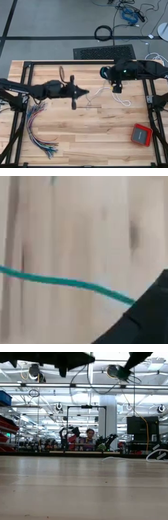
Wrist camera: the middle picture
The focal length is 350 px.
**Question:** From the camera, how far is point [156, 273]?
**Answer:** about 404 mm

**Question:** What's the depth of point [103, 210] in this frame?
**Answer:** about 418 mm

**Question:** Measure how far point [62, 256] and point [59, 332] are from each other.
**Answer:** about 79 mm

